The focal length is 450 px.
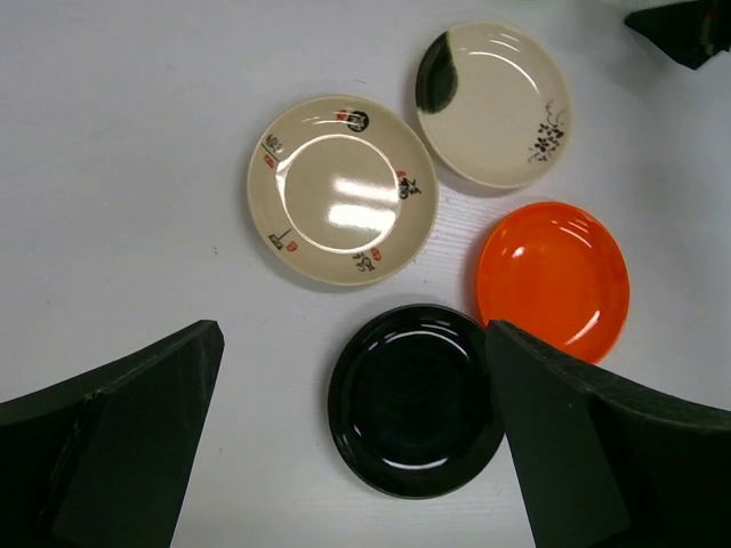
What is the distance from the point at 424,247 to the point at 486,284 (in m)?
0.061

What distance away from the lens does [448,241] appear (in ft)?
1.242

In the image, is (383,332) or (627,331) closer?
(383,332)

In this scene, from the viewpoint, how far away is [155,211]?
327 millimetres

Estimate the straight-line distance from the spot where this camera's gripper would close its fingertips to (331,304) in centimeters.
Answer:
20.3

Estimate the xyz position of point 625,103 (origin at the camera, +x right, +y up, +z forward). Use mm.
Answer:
(252, 174, 435)

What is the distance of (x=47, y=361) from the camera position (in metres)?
0.303

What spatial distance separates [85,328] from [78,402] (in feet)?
0.893

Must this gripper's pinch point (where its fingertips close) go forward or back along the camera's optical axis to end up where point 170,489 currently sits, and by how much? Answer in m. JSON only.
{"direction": "back", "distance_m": 0.037}

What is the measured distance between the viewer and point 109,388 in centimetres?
8.8

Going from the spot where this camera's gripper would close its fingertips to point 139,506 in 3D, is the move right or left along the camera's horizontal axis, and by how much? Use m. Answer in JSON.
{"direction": "left", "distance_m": 0.045}

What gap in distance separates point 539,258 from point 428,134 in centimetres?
14.5

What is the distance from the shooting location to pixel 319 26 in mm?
369

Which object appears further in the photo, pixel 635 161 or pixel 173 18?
pixel 635 161

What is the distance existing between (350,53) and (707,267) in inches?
15.82

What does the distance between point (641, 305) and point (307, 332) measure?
314 millimetres

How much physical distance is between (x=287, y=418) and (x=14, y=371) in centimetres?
18.7

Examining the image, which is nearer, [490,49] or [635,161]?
[490,49]

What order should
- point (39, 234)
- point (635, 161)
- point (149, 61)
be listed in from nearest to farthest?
point (39, 234) < point (149, 61) < point (635, 161)

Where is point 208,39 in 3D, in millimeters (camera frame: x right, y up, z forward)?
(-126, 189, 347)

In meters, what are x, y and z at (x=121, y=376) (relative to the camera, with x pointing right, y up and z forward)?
(-0.053, -0.021, 0.096)

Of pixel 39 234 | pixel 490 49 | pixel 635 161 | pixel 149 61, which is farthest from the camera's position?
pixel 635 161

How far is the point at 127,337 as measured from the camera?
1.037 ft

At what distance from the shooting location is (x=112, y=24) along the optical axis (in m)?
0.332

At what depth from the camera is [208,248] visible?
0.334 meters

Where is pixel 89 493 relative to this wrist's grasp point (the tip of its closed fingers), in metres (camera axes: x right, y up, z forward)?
(-0.045, -0.023, -0.069)

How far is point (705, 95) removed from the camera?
0.460 meters
